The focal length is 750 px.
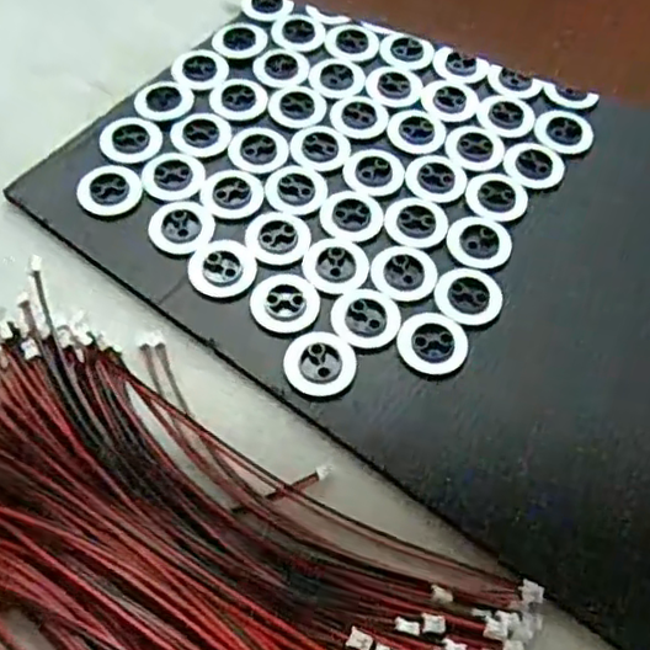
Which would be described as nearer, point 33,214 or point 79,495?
point 79,495

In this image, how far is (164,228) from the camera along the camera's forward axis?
0.332 meters

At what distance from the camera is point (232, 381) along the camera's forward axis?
303mm

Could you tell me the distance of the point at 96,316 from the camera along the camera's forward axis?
1.034ft

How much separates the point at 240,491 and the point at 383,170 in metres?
0.168

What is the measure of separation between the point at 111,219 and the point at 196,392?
9.2cm

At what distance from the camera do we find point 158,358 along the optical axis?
1.004ft

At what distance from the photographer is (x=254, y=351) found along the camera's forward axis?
30.4cm

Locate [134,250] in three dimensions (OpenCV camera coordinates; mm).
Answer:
(-82, -32, 327)

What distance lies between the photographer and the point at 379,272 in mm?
326

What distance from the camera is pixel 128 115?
1.201 feet

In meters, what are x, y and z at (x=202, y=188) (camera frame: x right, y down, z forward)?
(-0.055, -0.061, 0.344)

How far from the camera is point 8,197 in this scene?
343 millimetres

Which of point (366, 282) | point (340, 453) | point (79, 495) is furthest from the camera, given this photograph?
point (366, 282)

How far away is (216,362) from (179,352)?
0.016 m

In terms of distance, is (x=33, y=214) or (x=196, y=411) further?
(x=33, y=214)

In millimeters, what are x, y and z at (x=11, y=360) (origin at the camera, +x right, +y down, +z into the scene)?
(-113, 13, 270)

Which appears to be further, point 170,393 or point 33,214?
point 33,214

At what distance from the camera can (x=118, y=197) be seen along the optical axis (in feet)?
1.114

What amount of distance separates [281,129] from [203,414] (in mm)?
152

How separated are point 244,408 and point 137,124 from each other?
0.155 metres

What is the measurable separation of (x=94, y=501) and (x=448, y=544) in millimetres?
126

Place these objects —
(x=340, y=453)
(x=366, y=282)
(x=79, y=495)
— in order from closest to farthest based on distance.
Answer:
(x=79, y=495) < (x=340, y=453) < (x=366, y=282)
